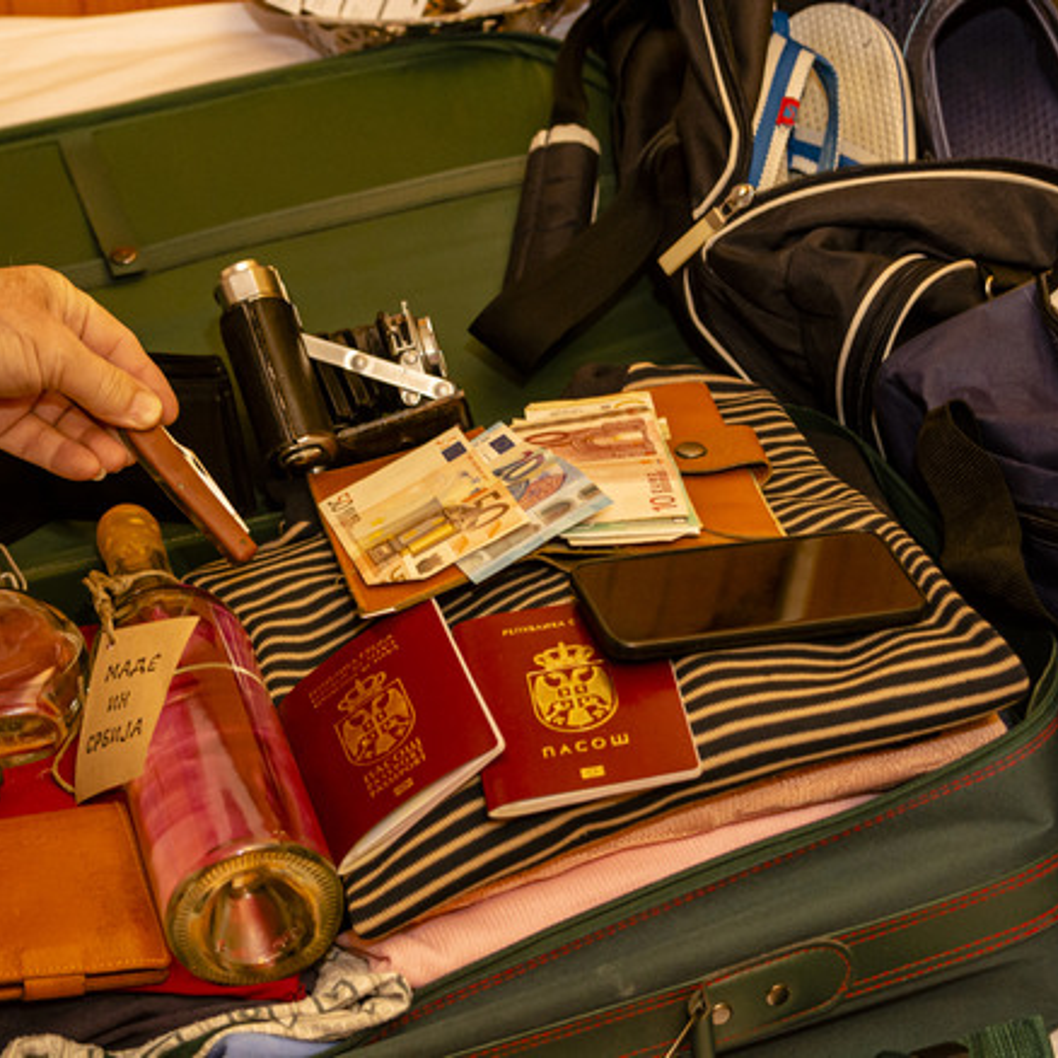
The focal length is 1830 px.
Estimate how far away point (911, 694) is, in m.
0.735
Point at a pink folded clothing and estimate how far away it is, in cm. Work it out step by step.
Location: (650, 853)
Opposite edges: (370, 960), (998, 723)
Size in the image = sqrt((998 - 370)^2 + (960 - 723)^2) = 671 px
Real size ≈ 27.0 cm
Distance = focal length * real size / size in the image = 1830 * 27.0 / 671 = 73.6 cm
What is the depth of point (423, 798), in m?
0.701
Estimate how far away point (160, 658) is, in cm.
72.3
